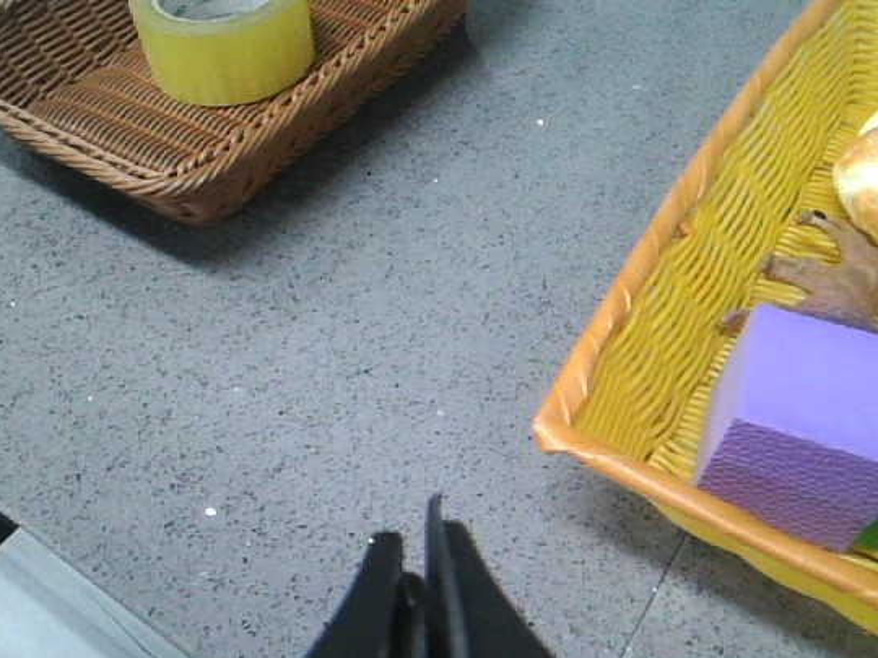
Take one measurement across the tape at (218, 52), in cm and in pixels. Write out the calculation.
True size ≈ 10.4 cm
Edges: (145, 52), (312, 52)
Size in the image = 312 − 145 = 167 px
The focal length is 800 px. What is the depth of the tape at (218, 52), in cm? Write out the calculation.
Distance from the camera = focal length × true size / size in the image = 800 × 10.4 / 167 = 49.8 cm
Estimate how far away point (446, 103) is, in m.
0.527
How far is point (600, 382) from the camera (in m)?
0.304
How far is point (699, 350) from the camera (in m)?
0.362
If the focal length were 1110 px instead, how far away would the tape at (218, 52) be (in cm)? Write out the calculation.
Distance from the camera = focal length × true size / size in the image = 1110 × 10.4 / 167 = 69.1 cm
